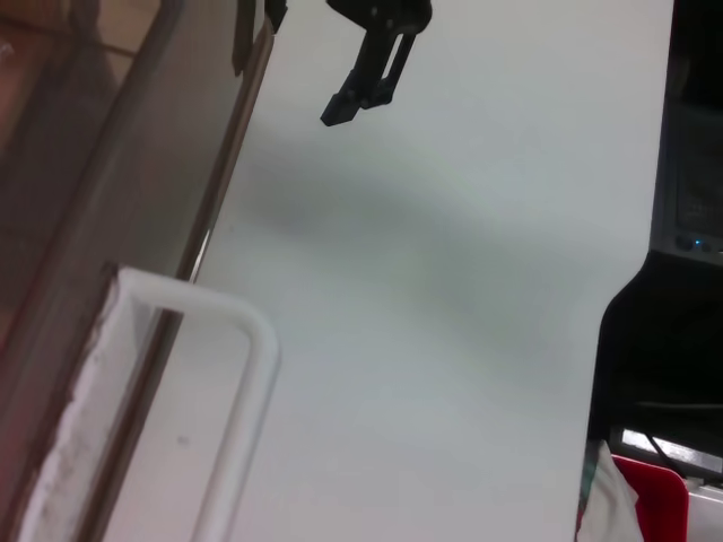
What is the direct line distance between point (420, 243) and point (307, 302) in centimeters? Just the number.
8.7
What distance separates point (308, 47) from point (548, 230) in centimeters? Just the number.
22.1
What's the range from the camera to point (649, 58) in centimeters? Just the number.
54.7
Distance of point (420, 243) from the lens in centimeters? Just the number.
45.2
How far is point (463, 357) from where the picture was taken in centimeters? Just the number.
41.3
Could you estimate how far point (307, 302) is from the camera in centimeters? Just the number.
42.0
